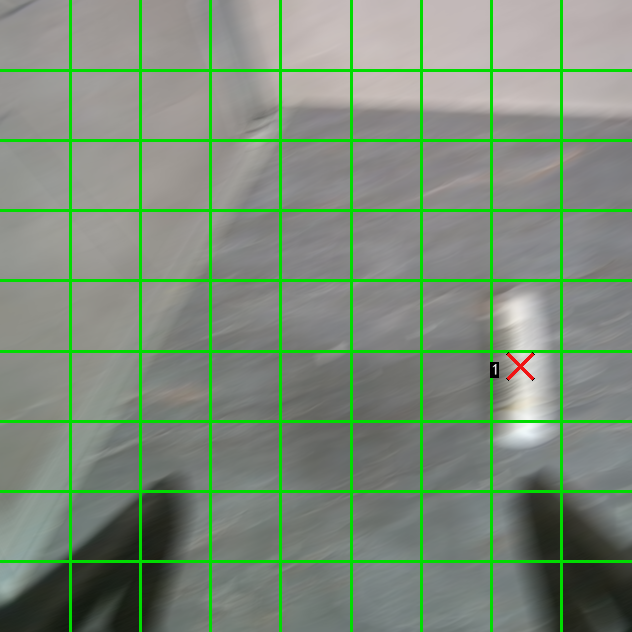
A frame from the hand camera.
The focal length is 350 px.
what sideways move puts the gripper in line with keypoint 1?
Right: 4.4 in

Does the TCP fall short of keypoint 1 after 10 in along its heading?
No

